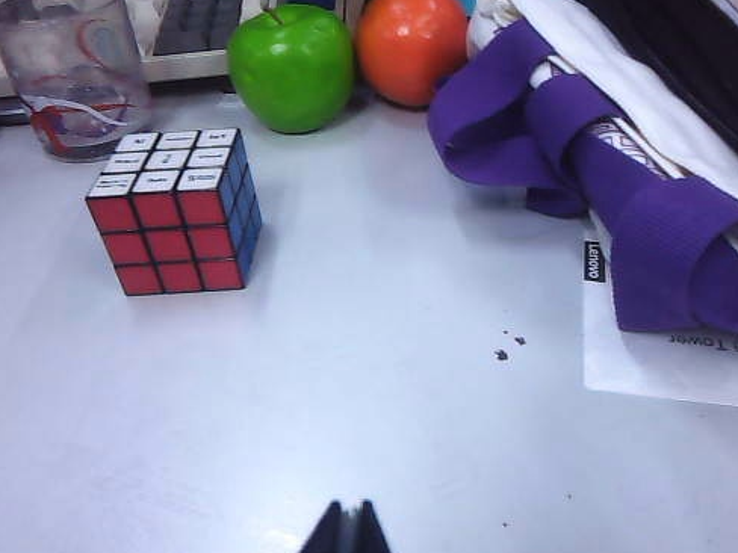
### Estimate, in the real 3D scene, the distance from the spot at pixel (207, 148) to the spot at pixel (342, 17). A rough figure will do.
27 cm

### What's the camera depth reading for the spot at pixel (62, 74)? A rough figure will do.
41 cm

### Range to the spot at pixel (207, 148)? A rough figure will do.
33 cm

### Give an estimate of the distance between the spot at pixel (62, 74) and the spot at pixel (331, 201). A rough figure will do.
18 cm

